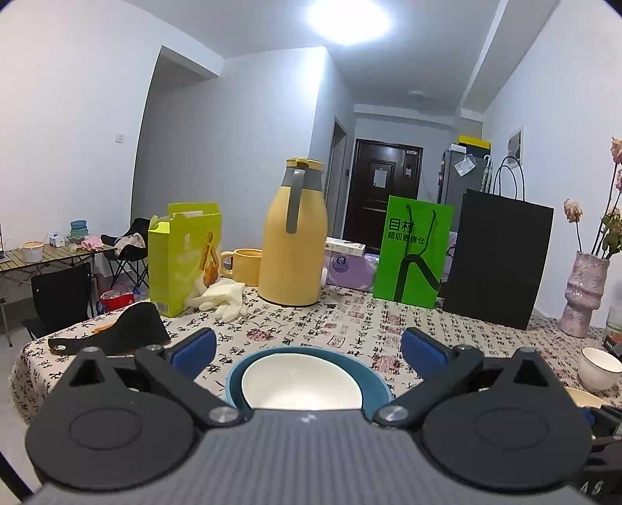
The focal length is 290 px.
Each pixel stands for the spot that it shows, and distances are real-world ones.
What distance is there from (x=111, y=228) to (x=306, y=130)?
2.28 m

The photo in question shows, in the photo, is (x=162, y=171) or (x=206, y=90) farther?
(x=162, y=171)

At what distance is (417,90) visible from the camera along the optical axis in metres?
3.57

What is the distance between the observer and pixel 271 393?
286mm

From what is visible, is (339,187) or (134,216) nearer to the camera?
(134,216)

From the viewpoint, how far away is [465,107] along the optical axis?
330.1 centimetres

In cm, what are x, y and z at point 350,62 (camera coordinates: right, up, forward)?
(52.9, 255.4, 312.5)

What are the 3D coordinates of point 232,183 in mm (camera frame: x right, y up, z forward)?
(-923, 893, 3304)

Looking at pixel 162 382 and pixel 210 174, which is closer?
pixel 162 382

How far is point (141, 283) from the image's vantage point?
2.54 meters

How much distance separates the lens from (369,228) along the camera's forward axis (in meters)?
5.23

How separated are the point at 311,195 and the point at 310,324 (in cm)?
27.1

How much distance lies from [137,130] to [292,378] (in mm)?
3021

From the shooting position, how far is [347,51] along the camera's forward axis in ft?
9.33

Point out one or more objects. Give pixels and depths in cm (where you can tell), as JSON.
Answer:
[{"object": "pink vase", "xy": [583, 295]}, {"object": "blue bowl", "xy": [375, 383], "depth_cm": 27.7}, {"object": "small white bowl", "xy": [598, 367]}, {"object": "yellow thermos", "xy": [291, 241], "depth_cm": 61.5}]

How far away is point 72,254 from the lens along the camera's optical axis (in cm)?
152.7

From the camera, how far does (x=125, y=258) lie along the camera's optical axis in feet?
6.79

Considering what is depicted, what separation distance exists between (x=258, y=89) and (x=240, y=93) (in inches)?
10.31
